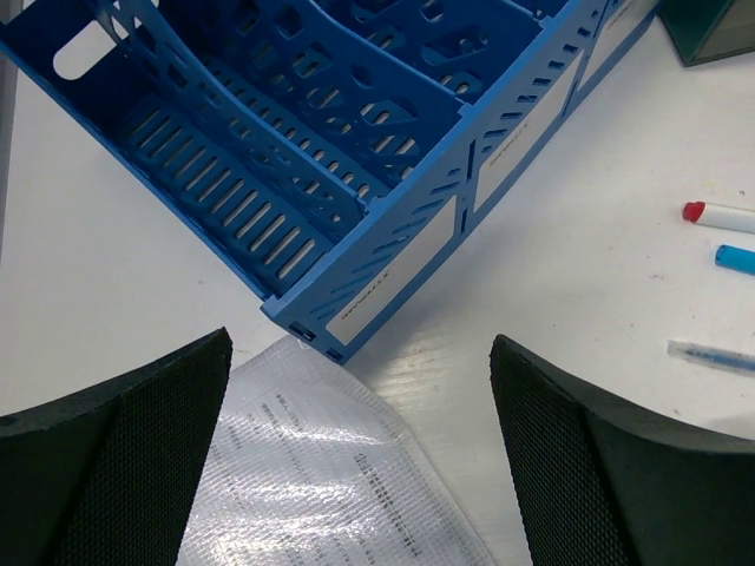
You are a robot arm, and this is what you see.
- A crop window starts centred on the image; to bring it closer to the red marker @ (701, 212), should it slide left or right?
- right
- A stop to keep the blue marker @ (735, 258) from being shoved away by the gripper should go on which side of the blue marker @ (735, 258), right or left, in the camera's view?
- right
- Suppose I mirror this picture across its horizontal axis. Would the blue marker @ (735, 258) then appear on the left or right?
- right
